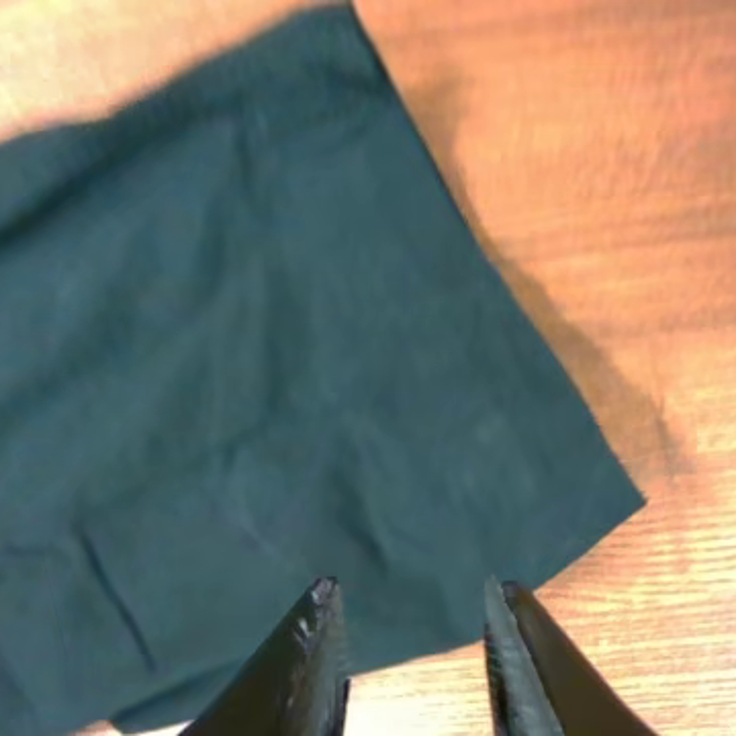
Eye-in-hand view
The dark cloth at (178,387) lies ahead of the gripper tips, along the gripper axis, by 7.3 inches.
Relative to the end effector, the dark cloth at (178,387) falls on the left.
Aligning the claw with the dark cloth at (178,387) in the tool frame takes 4.3 inches left and 2.2 inches down.
